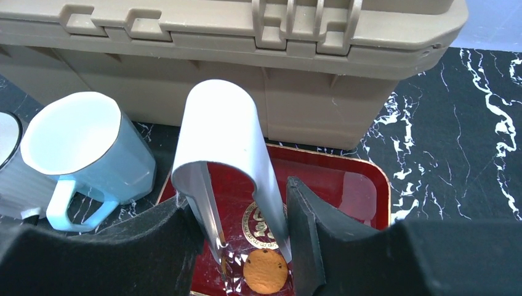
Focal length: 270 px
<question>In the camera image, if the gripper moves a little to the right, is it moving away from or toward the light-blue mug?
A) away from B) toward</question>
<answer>A</answer>
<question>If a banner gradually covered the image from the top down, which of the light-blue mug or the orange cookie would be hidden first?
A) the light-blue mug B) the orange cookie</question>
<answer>A</answer>
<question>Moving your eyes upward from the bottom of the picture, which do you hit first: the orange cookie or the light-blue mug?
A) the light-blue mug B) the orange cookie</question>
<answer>B</answer>
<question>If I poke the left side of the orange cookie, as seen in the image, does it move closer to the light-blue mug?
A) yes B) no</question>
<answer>B</answer>
